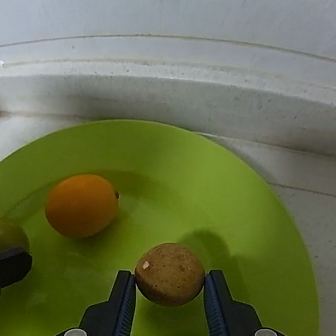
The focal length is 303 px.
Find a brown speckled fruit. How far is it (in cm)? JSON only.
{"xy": [170, 275], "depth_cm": 11.3}
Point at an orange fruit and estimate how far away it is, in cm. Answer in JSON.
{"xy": [82, 206], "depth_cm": 14.3}
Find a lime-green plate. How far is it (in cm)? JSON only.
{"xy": [273, 213], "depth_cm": 14.1}
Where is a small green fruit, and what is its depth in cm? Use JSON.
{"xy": [3, 235], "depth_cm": 13.8}
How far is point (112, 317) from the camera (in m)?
0.09
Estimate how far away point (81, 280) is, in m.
0.15
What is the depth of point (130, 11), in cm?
14.4
